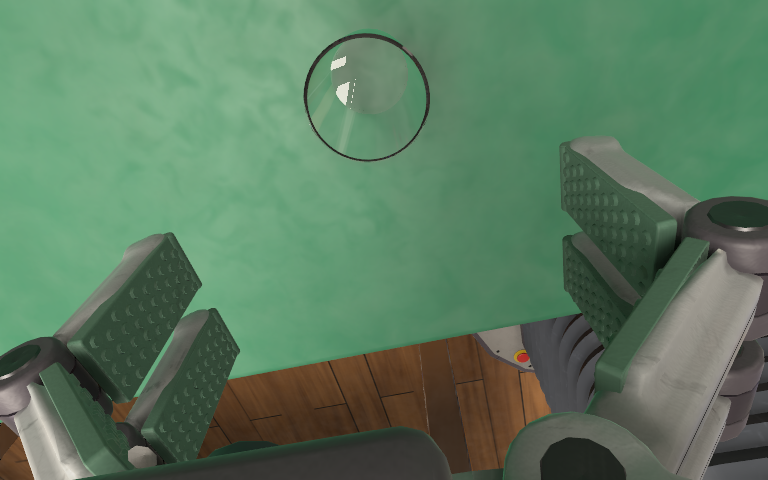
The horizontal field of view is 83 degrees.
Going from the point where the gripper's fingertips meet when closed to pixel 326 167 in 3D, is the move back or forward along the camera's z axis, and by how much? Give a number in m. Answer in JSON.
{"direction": "forward", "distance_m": 0.212}

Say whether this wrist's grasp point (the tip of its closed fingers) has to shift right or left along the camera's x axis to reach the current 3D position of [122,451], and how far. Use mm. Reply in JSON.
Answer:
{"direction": "left", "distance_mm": 42}

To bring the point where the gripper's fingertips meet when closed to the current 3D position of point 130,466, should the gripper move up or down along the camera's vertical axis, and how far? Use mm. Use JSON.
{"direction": "down", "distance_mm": 30}

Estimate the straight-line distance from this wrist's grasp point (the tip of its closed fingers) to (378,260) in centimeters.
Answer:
25.8

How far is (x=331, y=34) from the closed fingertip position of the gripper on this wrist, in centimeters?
22.2

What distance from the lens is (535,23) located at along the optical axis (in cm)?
29.7

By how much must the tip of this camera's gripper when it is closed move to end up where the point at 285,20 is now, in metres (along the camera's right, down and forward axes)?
(-0.065, -0.155, 0.158)

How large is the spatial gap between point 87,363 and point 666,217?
12.0 centimetres

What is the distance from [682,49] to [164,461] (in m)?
0.382

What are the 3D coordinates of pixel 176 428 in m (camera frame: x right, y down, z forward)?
(-0.054, 0.049, 0.114)

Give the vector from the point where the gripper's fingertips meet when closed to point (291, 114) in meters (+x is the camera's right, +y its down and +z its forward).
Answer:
(-0.067, -0.100, 0.190)

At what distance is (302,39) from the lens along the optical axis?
0.300 m

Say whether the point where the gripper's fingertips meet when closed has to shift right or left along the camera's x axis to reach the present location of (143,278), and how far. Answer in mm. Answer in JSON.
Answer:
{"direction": "left", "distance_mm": 61}

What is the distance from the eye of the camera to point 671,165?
35.1 cm

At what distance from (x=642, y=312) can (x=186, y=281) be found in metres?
0.119

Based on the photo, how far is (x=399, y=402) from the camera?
5.421 feet

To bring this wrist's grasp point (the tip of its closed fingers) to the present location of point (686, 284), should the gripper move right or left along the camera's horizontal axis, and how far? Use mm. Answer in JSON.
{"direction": "right", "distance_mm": 47}

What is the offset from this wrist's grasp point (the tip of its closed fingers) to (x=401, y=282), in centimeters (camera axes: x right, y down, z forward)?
(1.8, 3.3, 27.0)

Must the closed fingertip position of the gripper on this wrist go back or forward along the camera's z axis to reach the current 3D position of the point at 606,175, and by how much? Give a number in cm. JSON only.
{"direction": "back", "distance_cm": 3.9}

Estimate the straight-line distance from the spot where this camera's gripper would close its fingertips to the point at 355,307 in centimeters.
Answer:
29.2
